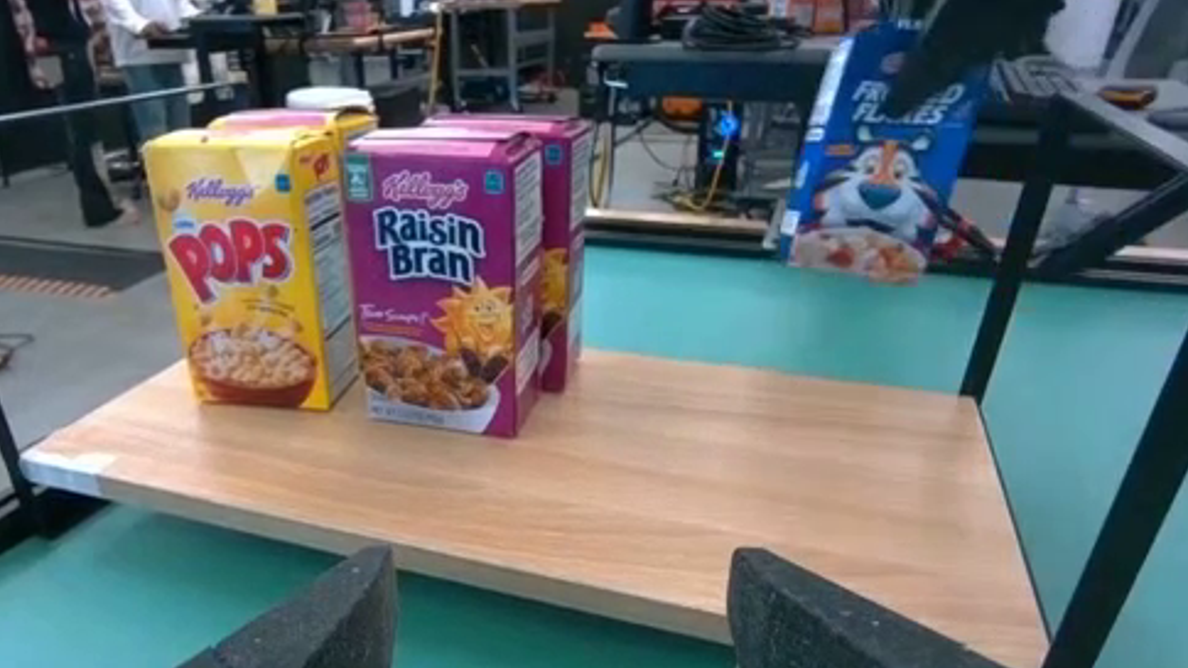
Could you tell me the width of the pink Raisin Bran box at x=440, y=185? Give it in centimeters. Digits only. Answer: 7.8
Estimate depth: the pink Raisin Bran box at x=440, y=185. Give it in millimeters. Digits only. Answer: 305
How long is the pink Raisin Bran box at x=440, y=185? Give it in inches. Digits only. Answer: 4.9
